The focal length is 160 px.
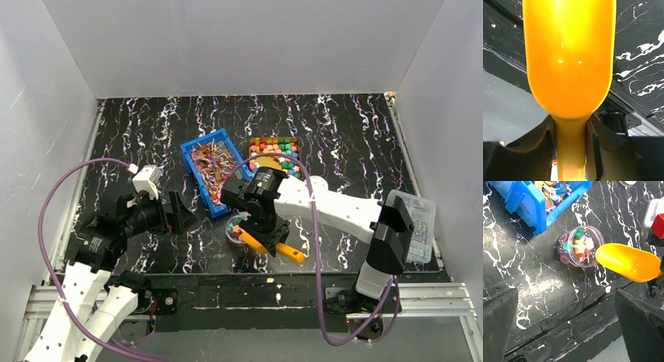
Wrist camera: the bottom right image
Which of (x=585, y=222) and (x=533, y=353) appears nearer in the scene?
(x=533, y=353)

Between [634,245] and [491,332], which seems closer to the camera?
[491,332]

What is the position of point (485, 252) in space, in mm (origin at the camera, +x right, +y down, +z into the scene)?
(-153, -33, 278)

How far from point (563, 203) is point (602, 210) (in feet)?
0.517

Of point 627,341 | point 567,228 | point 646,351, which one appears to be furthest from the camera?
point 567,228

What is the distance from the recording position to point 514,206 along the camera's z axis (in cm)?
26.3

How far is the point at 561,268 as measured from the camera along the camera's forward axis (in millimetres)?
357

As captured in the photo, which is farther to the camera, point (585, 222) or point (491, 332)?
point (585, 222)

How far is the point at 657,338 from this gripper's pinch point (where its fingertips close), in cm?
8.6

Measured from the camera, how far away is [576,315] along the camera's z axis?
382mm

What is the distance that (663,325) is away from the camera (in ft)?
0.247

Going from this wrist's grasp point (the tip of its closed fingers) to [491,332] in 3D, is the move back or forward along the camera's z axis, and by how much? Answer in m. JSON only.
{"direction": "back", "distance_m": 0.052}

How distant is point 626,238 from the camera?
468mm

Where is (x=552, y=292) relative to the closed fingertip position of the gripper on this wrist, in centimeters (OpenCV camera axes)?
(-3.7, 2.6, 19.6)

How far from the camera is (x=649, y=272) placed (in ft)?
0.996

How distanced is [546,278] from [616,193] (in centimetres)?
30.6

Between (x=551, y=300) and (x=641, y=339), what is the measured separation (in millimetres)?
264

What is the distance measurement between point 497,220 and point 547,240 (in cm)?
10.1

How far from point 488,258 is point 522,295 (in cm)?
9.1

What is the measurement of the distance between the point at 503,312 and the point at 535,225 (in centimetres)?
19.5

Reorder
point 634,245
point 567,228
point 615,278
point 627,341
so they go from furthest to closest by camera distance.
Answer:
point 634,245, point 615,278, point 567,228, point 627,341

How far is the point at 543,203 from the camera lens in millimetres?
220

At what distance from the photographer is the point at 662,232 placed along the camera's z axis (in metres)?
0.162

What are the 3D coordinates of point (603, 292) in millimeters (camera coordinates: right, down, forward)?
(78, 53, 425)

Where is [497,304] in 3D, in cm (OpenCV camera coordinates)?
(-5.0, 2.1, 10.4)

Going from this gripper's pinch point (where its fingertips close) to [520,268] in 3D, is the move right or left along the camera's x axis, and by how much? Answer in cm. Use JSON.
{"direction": "left", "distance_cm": 9.5}

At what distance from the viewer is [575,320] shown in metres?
0.378
